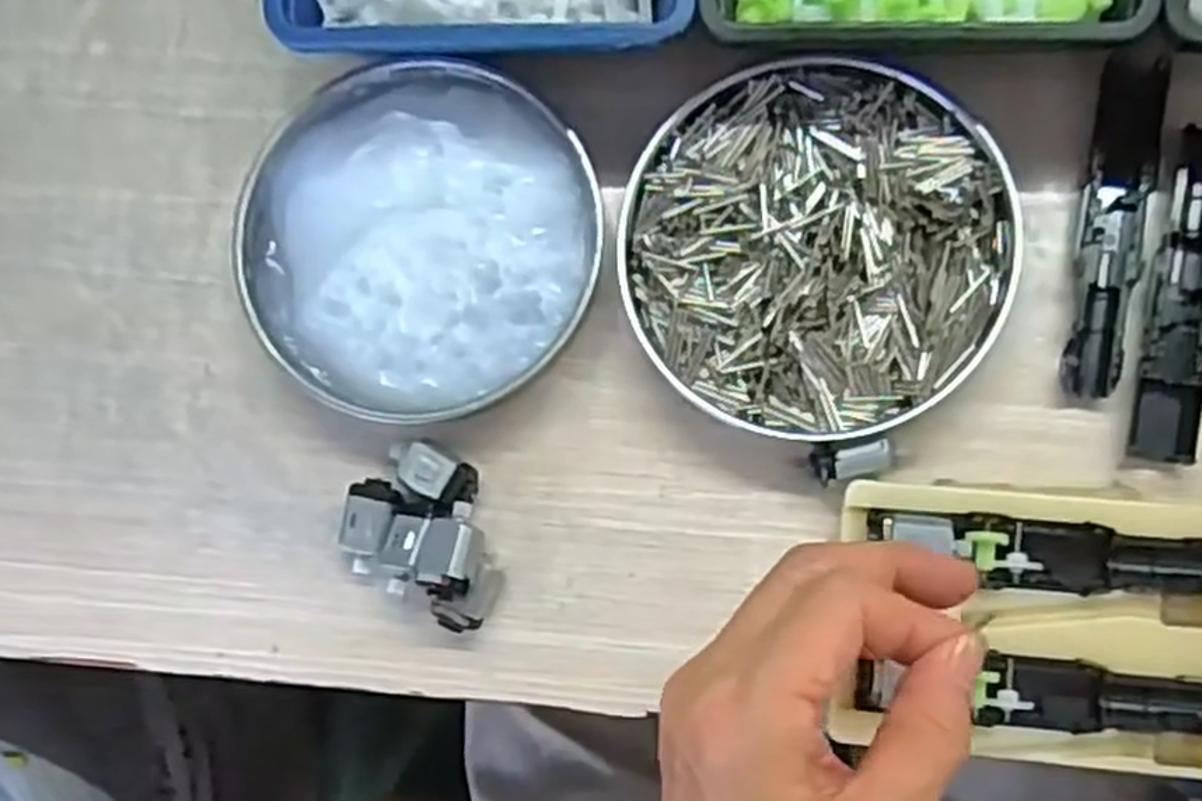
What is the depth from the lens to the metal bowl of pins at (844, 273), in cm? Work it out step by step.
Edge pixels: (618, 249), (1019, 249)
True size parallel to the image plane ≈ 14.4 cm
Size in pixels = 1019 − 618 = 401 px
Focal length ≈ 1000 px
Depth = focal length × true size ÷ size in pixels = 1000 × 14.4 ÷ 401 = 35.9 cm
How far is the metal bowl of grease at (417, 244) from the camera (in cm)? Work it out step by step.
Edge pixels: (231, 246), (604, 246)
True size parallel to the image plane ≈ 13.8 cm
Size in pixels = 604 − 231 = 373 px
Depth = focal length × true size ÷ size in pixels = 1000 × 13.8 ÷ 373 = 37.0 cm
